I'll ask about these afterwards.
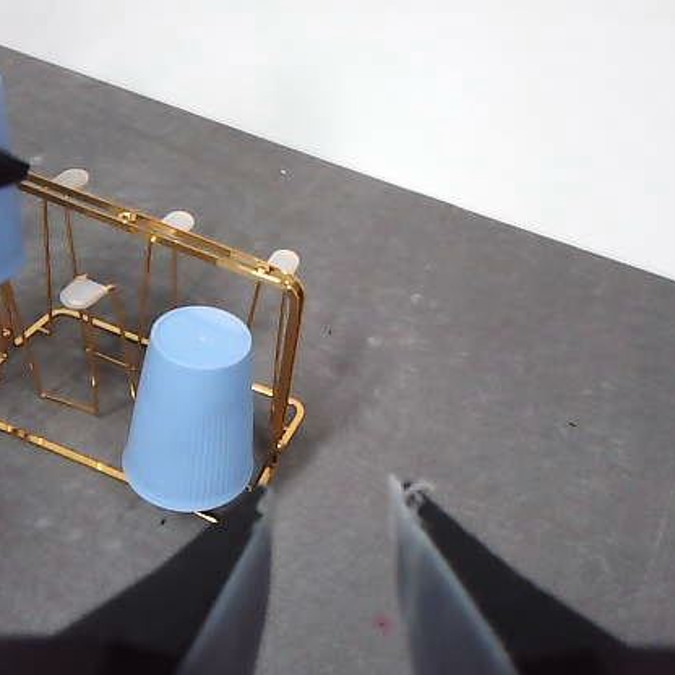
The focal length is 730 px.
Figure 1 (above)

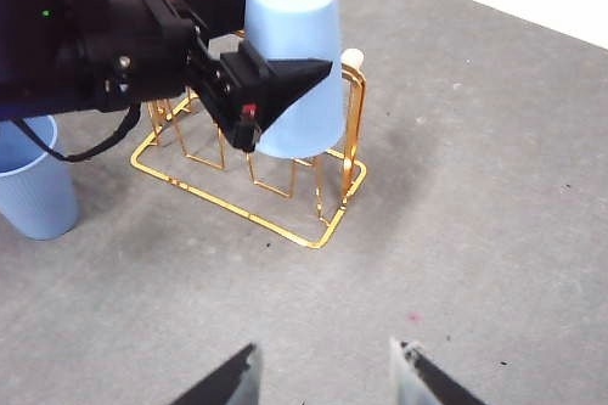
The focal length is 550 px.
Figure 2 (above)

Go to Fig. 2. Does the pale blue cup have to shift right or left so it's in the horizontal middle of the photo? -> right
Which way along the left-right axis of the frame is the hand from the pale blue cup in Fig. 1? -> right
